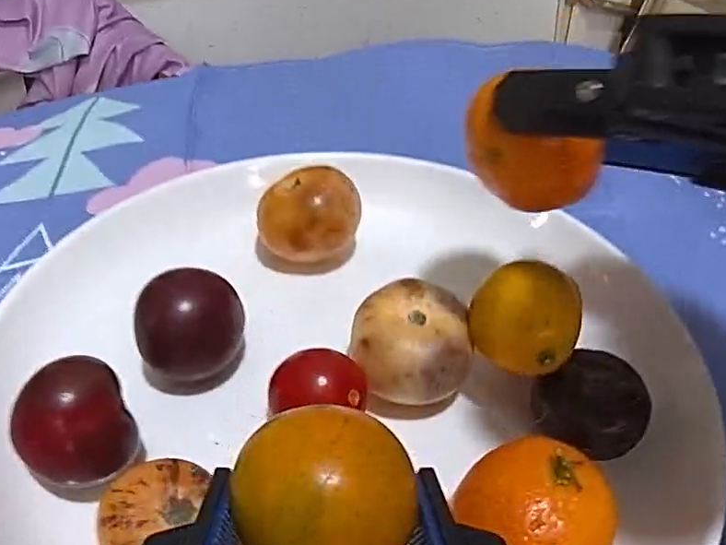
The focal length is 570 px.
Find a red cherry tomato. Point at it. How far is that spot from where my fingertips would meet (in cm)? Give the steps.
Where the fingertips would meet: pixel (321, 493), depth ~ 13.1 cm
Red cherry tomato: pixel (312, 376), depth ~ 16.6 cm
Forward = object depth - fingertip depth = 16.6 - 13.1 = 3.5 cm
Right of the fingertips ~ -0.2 cm
Down from the fingertips ~ -2.6 cm
Distance = sqrt(forward**2 + right**2 + down**2) = sqrt(3.5**2 + (-0.2)**2 + (-2.6)**2) = 4.4 cm
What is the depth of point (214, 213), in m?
0.25
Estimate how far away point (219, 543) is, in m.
0.10
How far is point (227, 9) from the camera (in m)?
1.06
